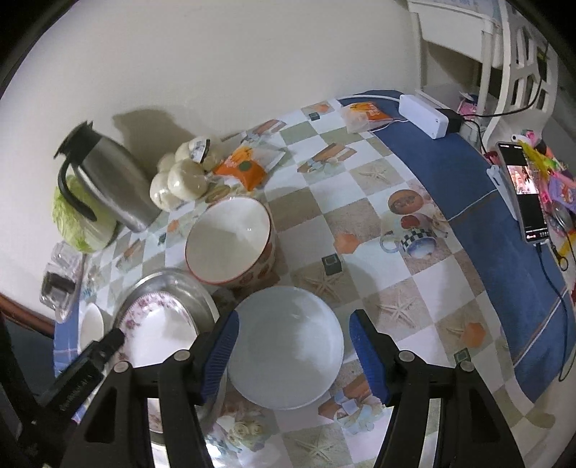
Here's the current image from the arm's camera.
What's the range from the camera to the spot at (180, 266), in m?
0.319 m.

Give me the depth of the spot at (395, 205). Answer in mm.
The camera is 267 mm from the spot at (395, 205).

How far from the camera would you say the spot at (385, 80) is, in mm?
The depth is 385 mm.

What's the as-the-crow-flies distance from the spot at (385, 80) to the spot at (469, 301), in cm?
Around 52.1 cm.

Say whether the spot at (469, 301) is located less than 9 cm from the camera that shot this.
No.

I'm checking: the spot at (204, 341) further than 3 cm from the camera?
Yes.

